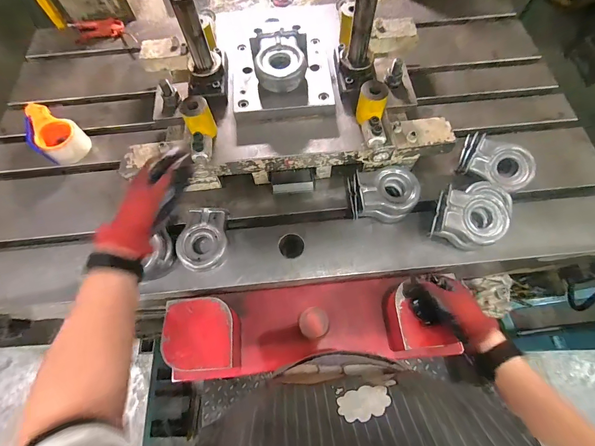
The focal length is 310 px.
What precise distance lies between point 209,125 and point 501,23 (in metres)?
0.906

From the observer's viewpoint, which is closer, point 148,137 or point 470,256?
point 470,256

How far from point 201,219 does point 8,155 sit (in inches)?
20.00

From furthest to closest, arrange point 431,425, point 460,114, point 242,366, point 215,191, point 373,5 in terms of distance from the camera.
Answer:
point 460,114 → point 215,191 → point 242,366 → point 373,5 → point 431,425

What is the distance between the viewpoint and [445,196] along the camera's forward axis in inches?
22.59

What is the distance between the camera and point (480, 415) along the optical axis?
0.729ft

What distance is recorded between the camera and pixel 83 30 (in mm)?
889

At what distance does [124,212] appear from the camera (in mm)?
368

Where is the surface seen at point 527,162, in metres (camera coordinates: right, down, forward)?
(0.463, -0.121, 0.610)

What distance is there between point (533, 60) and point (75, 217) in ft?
3.962

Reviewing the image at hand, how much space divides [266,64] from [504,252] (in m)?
0.605

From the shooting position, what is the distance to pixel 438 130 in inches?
23.94

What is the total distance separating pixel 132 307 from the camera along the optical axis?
36.6 centimetres

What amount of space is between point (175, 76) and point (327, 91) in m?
0.409

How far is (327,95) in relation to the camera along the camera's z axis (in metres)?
0.606

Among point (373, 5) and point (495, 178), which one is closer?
point (373, 5)

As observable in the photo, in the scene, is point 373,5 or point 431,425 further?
point 373,5

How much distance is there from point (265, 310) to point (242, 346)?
0.078 meters

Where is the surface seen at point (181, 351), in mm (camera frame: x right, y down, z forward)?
(-199, 221, 532)

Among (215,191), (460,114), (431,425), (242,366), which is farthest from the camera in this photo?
(460,114)

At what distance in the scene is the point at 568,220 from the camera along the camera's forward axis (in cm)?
62.5

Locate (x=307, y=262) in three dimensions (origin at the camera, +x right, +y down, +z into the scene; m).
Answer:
(0.020, 0.082, 0.630)

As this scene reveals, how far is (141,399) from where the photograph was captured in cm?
87.5
